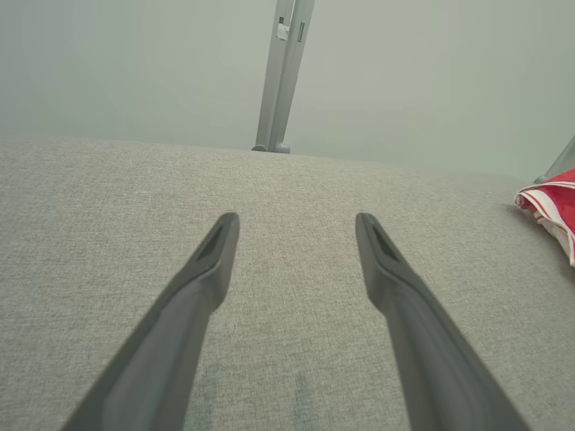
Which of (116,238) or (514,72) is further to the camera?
(514,72)

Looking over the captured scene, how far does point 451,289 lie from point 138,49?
547 mm

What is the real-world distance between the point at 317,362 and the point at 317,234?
0.339ft

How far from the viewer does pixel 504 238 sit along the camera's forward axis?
304mm

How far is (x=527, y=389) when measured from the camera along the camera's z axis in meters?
0.176

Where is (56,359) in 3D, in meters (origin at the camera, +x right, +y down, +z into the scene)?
(-0.108, 0.068, 0.134)

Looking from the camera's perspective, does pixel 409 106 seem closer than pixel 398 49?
No

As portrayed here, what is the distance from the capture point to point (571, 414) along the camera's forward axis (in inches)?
6.64

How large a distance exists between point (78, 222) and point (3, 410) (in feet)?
0.379

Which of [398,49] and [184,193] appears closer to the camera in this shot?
[184,193]

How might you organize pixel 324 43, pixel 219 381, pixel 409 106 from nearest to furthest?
pixel 219 381, pixel 324 43, pixel 409 106

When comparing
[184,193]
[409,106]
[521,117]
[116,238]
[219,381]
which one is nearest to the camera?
[219,381]

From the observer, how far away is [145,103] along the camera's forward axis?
1.718ft

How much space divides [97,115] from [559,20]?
102.5 centimetres

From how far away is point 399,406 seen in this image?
15.3cm

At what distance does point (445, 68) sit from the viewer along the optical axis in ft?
2.100

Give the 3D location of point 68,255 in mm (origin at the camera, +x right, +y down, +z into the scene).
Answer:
(-134, 25, 177)

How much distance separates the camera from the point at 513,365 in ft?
0.612

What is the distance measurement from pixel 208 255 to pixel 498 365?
0.668ft

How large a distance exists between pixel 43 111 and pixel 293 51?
0.452 metres

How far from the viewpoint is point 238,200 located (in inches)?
10.03

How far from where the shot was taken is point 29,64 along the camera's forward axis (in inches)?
17.06

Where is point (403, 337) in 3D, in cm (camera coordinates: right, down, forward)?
(2.8, 3.0, 7.2)
